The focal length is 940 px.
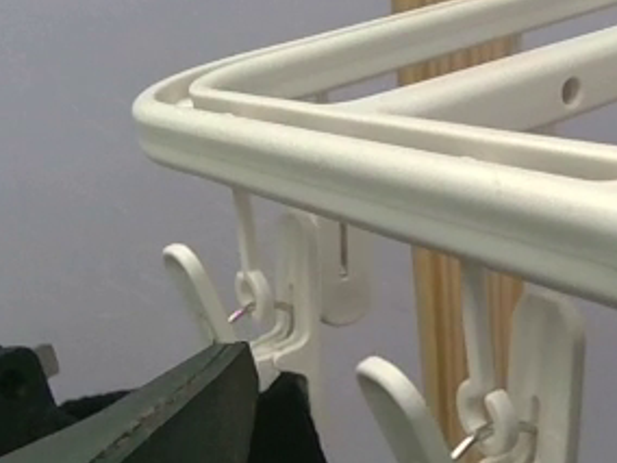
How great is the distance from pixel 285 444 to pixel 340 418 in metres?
0.56

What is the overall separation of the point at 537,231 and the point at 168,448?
0.165ft

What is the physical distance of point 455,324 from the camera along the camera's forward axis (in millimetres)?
377

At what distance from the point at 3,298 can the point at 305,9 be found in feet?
0.93

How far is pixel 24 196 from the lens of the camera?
66.9cm

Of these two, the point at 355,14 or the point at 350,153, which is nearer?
the point at 350,153

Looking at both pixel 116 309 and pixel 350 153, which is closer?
pixel 350 153

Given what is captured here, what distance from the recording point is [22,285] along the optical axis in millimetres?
683

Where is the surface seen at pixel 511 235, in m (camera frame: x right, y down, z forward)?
(0.024, 0.000, 0.108)

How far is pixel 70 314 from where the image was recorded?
0.69 meters

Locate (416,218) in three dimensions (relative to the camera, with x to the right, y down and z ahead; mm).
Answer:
(15, -2, 125)

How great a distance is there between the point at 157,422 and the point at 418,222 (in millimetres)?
41

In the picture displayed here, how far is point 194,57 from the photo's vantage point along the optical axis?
660 mm

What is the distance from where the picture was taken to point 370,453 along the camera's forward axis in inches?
29.55

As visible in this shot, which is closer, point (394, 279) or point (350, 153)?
point (350, 153)

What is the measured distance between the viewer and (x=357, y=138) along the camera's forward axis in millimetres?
153

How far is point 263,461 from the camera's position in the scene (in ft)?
0.63
